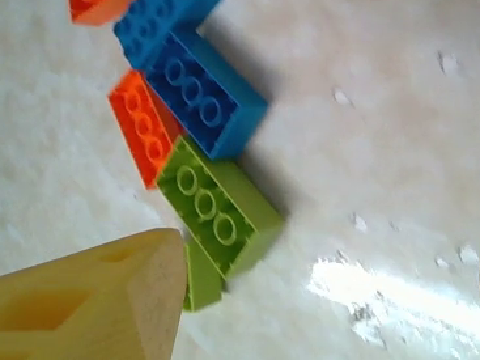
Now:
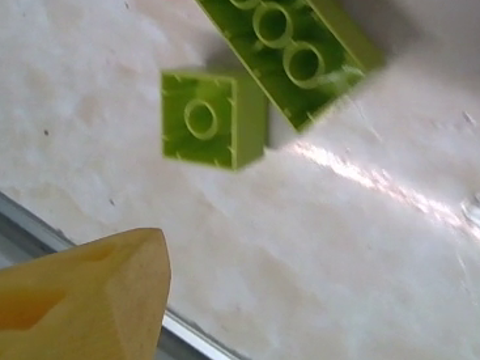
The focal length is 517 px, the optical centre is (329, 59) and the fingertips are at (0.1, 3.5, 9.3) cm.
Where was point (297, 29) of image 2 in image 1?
[219, 206]
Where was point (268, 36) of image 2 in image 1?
[204, 212]
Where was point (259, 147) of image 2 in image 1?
[217, 292]
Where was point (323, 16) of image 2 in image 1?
[231, 196]
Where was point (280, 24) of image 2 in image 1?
[209, 203]
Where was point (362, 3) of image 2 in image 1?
[267, 179]
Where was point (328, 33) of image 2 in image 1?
[235, 207]
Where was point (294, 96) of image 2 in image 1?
[222, 251]
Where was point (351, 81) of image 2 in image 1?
[250, 238]
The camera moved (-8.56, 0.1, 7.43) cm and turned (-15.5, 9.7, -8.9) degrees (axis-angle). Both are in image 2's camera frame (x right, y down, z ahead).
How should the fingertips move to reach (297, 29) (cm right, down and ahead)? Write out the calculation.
In image 1: (219, 206)
Lens distortion: small
Without the rotation = (219, 206) rotated by (15.5, -9.7, 8.9) degrees = (117, 41)
Shift in x = 117 − 297 = -180 px
Pixels from centre = 117 − 329 = -212 px
Depth = (focal length × move right − pixels from centre × move ahead) / shift = (517 × (-8.56) − (-212) × 7.43) / (-180) = (-4425.52 − (-1575.16)) / (-180) = -2850.36 / (-180) = 15.8 cm
Right of the camera = (x − centre x) × depth / focal length = (297 − 329) × 15.8 / 517 = -1.0 cm
Down from the camera = (y − centre y) × depth / focal length = (29 − 59) × 15.8 / 517 = -0.9 cm
Offset = (right, down, depth) − fingertips = (-1.0, -0.9, 15.8) − (0.1, 3.5, 9.3) = (-1.1, -4.4, 6.5) cm
Between the fingers? no
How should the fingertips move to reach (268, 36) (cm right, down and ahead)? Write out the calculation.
In image 1: (204, 212)
Lens distortion: small
Without the rotation = (204, 212) rotated by (15.5, -9.7, 8.9) degrees = (101, 44)
Shift in x = 101 − 268 = -167 px
Pixels from centre = 101 − 329 = -228 px
Depth = (focal length × move right − pixels from centre × move ahead) / shift = (517 × (-8.56) − (-228) × 7.43) / (-167) = (-4425.52 − (-1694.04)) / (-167) = -2731.48 / (-167) = 16.4 cm
Right of the camera = (x − centre x) × depth / focal length = (268 − 329) × 16.4 / 517 = -1.9 cm
Down from the camera = (y − centre y) × depth / focal length = (36 − 59) × 16.4 / 517 = -0.7 cm
Offset = (right, down, depth) − fingertips = (-1.9, -0.7, 16.4) − (0.1, 3.5, 9.3) = (-2.0, -4.2, 7.1) cm
Between the fingers? no
